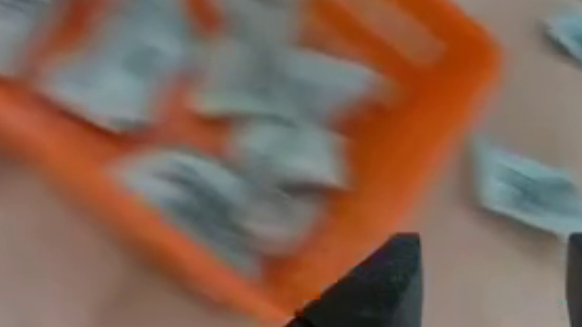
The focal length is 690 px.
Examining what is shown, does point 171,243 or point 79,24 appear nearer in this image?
point 171,243

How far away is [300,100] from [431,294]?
0.260 ft

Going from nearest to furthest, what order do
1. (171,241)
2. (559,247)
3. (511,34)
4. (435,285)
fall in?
(171,241) < (435,285) < (559,247) < (511,34)

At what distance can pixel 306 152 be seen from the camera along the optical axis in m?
0.203

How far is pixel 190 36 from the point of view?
0.231 meters

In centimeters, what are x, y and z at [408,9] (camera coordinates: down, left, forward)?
(-4.8, -3.7, 20.9)

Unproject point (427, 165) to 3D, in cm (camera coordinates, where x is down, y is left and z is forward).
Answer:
(0.1, -3.7, 17.9)

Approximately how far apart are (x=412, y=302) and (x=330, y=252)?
3.98 inches

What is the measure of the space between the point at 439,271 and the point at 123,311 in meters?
0.102

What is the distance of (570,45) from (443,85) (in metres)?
0.119

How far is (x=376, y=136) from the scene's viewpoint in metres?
0.229

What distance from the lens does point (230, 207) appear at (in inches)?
8.15

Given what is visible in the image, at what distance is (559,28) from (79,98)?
0.686ft

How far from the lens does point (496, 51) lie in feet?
0.662

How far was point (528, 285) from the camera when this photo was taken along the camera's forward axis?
24.3 centimetres

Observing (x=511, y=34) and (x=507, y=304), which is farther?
(x=511, y=34)

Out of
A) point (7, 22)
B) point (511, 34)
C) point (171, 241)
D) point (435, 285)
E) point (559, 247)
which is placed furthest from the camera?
point (511, 34)

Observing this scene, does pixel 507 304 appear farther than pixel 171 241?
Yes

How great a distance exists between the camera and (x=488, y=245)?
9.63 inches

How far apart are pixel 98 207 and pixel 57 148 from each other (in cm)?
5.6

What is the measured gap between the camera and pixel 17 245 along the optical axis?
0.200 metres

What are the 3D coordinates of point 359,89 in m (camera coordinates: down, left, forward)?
(-0.025, -0.024, 0.230)

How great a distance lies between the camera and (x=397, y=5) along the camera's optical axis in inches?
8.26
